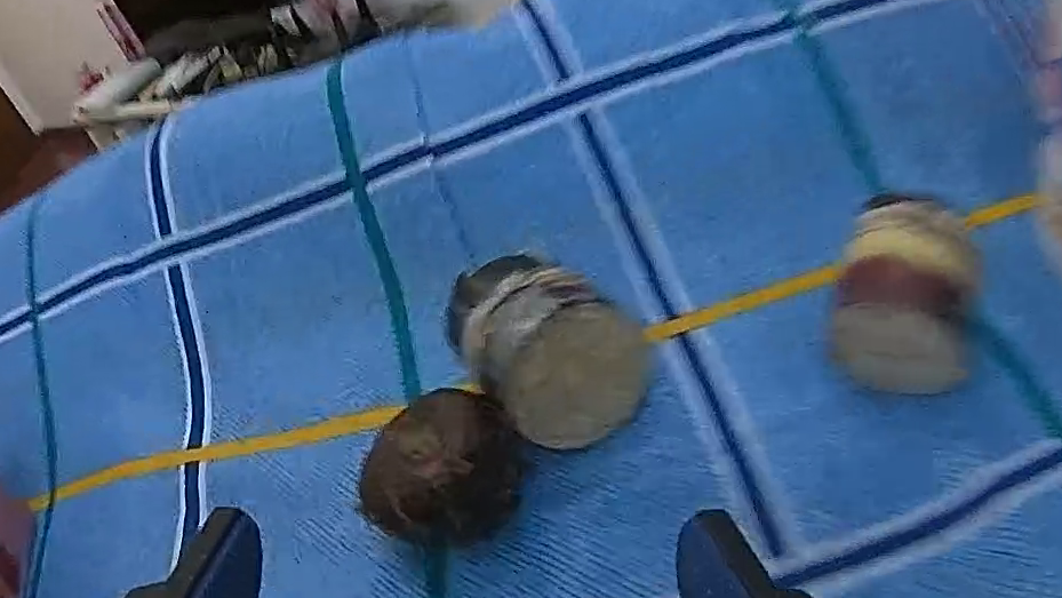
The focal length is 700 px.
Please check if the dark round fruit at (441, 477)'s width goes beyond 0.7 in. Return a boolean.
True
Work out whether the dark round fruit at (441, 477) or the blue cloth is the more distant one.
The blue cloth sits farther back.
